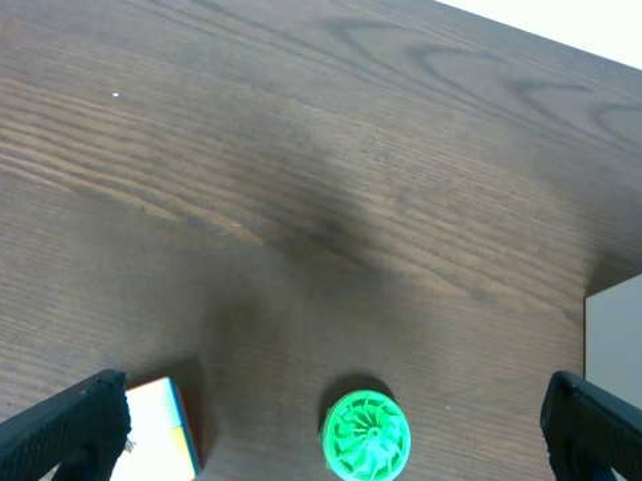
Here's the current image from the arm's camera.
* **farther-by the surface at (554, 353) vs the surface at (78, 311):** 5 centimetres
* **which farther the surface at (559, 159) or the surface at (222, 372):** the surface at (559, 159)
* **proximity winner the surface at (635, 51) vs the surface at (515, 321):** the surface at (515, 321)
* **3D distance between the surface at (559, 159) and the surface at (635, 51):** 21 centimetres
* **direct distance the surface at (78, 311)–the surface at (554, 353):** 33 centimetres
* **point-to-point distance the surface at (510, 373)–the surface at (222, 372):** 20 centimetres
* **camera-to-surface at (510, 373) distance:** 31 centimetres
